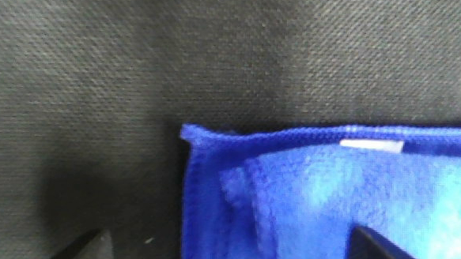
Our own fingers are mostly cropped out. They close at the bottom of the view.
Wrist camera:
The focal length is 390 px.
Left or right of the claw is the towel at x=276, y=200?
right
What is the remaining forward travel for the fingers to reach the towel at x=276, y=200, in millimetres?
about 15mm
